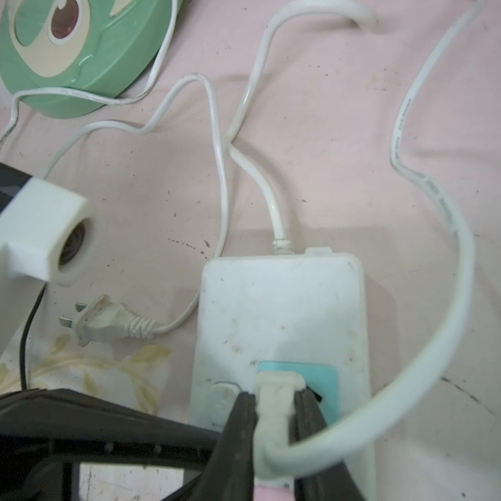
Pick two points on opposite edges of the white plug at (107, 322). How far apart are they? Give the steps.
Real size ≈ 2.9 cm
Endpoints: (104, 294), (110, 342)
Apparent size = √((110 − 104)² + (342 − 294)²) = 48 px
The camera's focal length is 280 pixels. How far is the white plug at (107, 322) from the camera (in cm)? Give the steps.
Depth = focal length × real size / apparent size = 280 × 2.9 / 48 = 16.9 cm
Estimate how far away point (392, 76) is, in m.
0.17
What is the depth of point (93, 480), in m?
0.16
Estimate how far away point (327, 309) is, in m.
0.12
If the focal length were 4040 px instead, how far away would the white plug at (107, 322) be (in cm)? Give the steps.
Depth = focal length × real size / apparent size = 4040 × 2.9 / 48 = 244.1 cm
